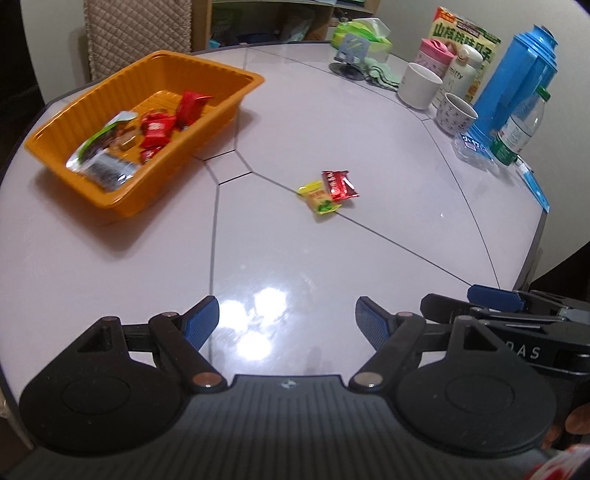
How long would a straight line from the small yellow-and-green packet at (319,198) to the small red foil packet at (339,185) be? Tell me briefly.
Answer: Estimated: 37 mm.
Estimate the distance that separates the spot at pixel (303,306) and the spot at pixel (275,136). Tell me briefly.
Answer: ~240 mm
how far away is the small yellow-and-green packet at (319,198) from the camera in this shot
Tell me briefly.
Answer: 307 mm, roughly.
